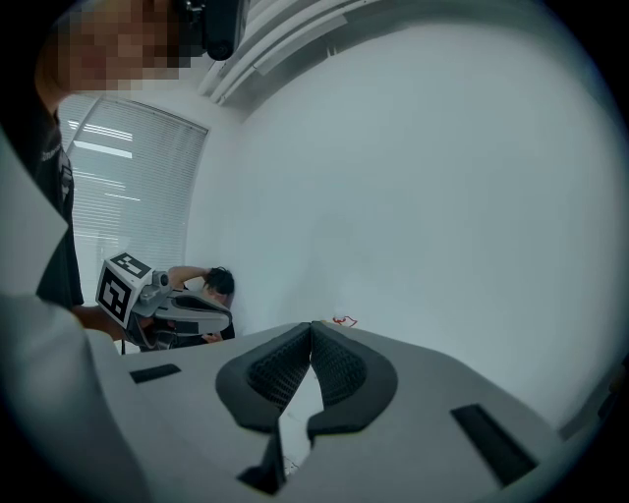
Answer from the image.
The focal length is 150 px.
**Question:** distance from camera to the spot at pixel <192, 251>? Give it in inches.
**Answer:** About 39.7 in from the camera.

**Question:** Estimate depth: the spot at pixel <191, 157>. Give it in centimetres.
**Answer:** Maybe 98.3 cm.

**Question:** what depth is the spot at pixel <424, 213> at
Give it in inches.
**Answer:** 12.4 in.

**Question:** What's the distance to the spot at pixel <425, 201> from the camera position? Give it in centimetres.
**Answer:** Roughly 31.0 cm.

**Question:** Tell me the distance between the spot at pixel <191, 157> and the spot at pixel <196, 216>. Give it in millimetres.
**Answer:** Looks like 573 mm.

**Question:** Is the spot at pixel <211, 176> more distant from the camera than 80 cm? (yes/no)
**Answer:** Yes

